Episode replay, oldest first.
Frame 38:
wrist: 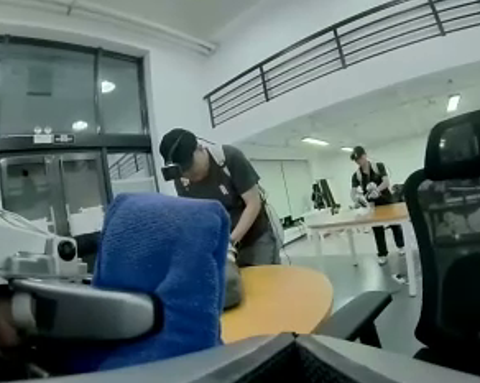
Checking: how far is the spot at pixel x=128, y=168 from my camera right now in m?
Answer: The estimated depth of the spot at pixel x=128, y=168 from the camera is 4.54 m.
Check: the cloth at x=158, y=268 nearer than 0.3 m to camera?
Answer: Yes.
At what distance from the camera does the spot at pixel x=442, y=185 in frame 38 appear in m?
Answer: Looking through the camera, the spot at pixel x=442, y=185 in frame 38 is about 0.56 m away.
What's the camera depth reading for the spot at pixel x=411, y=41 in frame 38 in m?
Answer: From the look of it, the spot at pixel x=411, y=41 in frame 38 is 2.71 m from the camera.
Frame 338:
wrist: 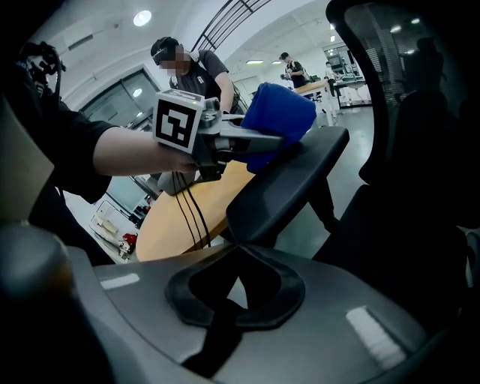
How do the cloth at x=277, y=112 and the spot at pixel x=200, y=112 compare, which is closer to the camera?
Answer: For the cloth at x=277, y=112 versus the spot at pixel x=200, y=112, closer to the camera is the spot at pixel x=200, y=112.
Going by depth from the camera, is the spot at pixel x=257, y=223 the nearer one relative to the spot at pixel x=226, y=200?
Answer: Yes.
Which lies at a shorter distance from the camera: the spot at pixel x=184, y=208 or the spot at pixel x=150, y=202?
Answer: The nearer to the camera, of the spot at pixel x=184, y=208 and the spot at pixel x=150, y=202, is the spot at pixel x=184, y=208.
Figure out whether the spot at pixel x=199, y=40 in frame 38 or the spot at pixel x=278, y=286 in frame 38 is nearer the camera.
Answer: Comparing how far the spot at pixel x=278, y=286 in frame 38 and the spot at pixel x=199, y=40 in frame 38 are from the camera, the nearer is the spot at pixel x=278, y=286 in frame 38.
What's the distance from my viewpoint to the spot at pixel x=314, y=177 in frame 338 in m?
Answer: The z-distance from the camera to the spot at pixel x=314, y=177 in frame 338 is 0.12 m.
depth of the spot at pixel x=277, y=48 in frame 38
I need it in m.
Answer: The depth of the spot at pixel x=277, y=48 in frame 38 is 4.18 m.
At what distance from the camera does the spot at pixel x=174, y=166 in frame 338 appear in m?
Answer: From the lens, the spot at pixel x=174, y=166 in frame 338 is about 0.17 m away.
